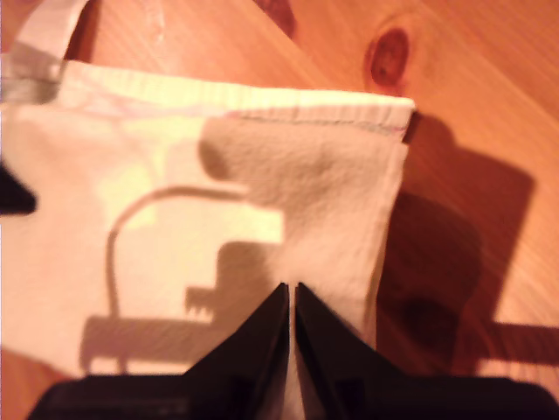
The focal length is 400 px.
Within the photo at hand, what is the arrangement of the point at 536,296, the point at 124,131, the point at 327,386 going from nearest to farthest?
the point at 327,386
the point at 536,296
the point at 124,131

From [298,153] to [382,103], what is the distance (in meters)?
0.038

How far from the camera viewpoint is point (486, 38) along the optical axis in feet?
0.498

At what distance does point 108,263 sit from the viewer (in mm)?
177

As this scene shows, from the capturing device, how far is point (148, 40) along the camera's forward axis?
0.189 metres

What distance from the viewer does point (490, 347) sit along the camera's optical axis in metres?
0.143

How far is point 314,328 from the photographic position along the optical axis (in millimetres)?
97

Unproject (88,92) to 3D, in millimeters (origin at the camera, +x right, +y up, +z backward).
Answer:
(-95, 57, -194)

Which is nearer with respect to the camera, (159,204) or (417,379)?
(417,379)

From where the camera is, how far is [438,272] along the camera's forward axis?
5.88 inches

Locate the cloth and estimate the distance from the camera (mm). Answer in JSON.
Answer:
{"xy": [175, 157], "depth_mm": 166}

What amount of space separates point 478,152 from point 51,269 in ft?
0.620

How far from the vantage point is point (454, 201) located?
15.0 cm

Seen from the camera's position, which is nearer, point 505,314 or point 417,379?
point 417,379

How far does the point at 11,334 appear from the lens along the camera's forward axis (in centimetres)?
18.8

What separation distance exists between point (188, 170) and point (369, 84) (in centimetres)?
8.2

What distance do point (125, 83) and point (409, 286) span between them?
0.512ft

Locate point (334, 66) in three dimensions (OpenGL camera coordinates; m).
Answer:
(0.021, 0.059, -0.165)
